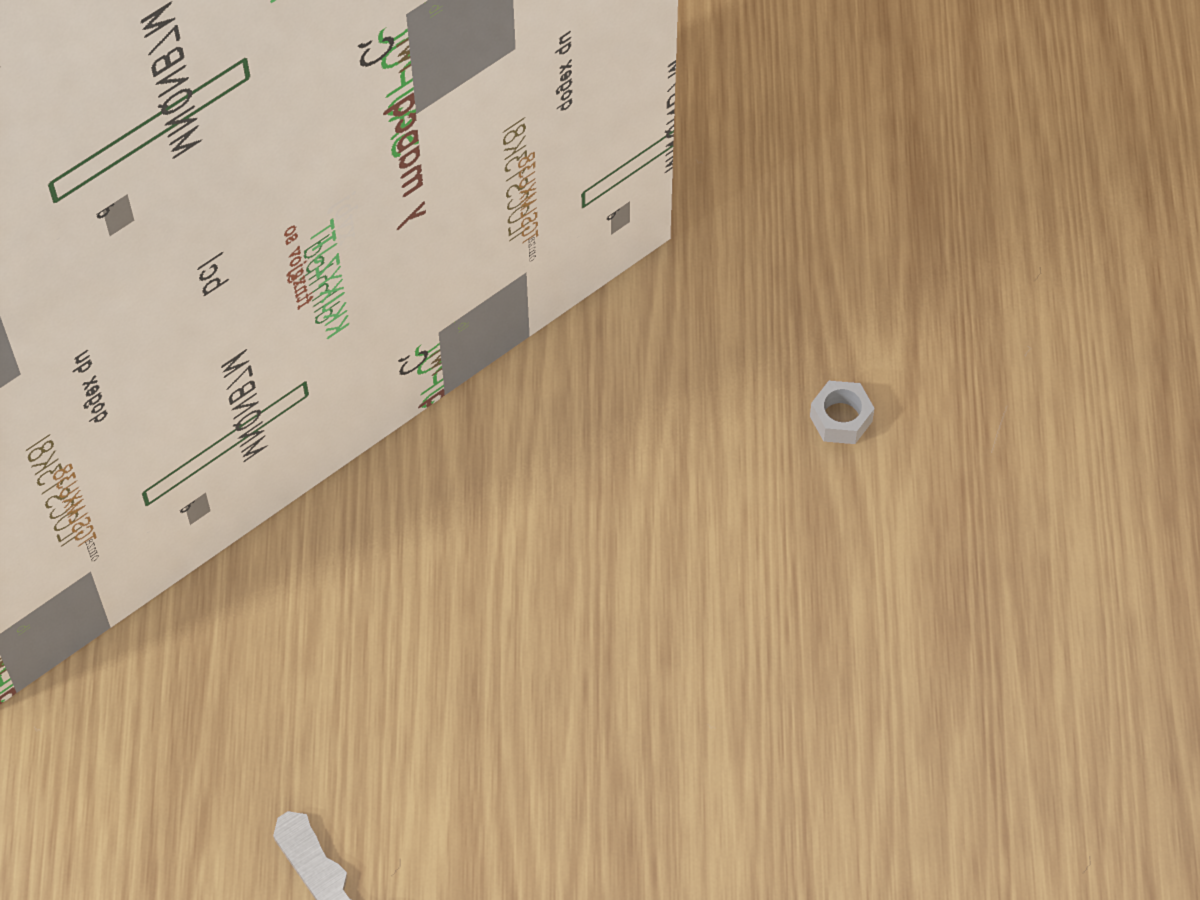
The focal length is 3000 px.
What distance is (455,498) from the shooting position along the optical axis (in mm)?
699

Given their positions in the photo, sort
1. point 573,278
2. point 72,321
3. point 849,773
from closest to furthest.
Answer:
point 72,321 < point 849,773 < point 573,278

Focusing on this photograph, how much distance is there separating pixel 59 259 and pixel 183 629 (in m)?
0.146

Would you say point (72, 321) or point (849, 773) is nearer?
point (72, 321)

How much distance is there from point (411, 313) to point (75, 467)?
0.090 metres

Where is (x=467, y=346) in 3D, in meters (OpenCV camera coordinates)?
(-0.031, -0.024, 0.700)

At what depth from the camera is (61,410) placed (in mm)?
599

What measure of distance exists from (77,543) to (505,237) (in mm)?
117

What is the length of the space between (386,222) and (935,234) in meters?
0.162

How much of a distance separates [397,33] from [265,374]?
9.7cm

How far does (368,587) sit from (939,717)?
0.133 metres

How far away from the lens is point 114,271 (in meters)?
0.574

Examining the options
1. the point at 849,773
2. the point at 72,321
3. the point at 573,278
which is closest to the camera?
the point at 72,321

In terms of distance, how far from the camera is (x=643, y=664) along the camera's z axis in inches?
26.71

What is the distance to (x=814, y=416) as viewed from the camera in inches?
27.72

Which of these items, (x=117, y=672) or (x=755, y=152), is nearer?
(x=117, y=672)

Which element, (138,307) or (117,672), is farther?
(117,672)

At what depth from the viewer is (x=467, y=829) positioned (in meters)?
0.660

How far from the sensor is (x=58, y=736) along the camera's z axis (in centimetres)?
67.1

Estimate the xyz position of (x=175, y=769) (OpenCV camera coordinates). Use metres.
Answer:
(-0.095, 0.071, 0.667)

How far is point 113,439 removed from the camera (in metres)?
0.621

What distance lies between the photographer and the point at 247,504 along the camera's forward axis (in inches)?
26.90

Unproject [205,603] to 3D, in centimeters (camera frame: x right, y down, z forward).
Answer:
(-9.0, 3.5, 68.6)
